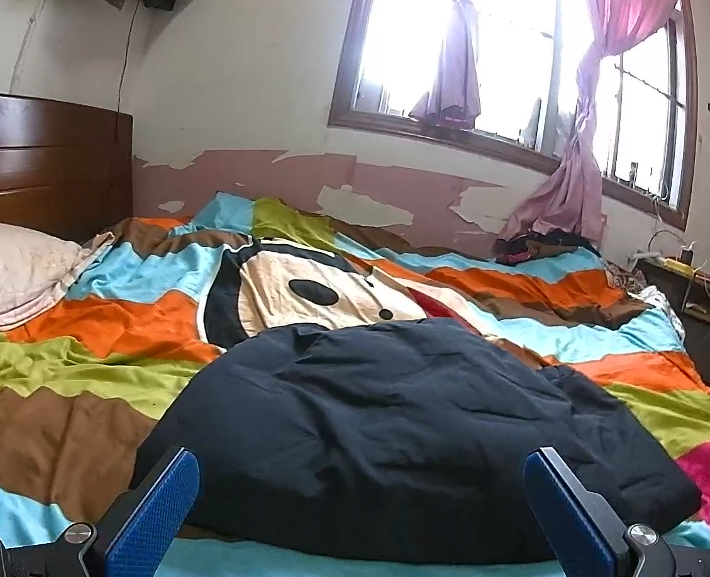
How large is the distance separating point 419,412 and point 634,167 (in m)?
1.938

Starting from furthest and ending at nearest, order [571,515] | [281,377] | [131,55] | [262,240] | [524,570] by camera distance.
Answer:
[131,55] > [262,240] > [281,377] > [524,570] > [571,515]

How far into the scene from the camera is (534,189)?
146.7cm

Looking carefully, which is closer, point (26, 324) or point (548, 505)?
point (548, 505)

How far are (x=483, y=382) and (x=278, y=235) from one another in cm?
92.9

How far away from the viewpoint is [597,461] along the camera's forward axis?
10.93 inches

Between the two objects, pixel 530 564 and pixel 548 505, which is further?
pixel 530 564

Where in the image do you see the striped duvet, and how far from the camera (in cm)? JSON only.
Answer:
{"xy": [40, 419], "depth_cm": 28.1}

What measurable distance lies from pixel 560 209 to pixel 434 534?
1.493 metres

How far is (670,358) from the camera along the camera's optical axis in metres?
0.743

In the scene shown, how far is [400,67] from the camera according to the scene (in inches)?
55.71

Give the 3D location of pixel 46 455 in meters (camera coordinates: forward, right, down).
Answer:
(0.246, -0.290, 0.142)

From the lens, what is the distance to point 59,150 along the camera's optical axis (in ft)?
3.128

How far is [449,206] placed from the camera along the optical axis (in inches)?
59.34

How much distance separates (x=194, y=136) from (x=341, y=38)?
2.408ft

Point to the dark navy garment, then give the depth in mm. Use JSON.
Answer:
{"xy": [406, 438], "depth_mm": 274}

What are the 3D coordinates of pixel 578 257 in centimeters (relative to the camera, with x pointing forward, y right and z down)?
(128.7, 84.5, -14.3)

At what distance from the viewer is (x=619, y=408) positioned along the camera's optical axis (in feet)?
1.288

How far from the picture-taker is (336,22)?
1331 mm
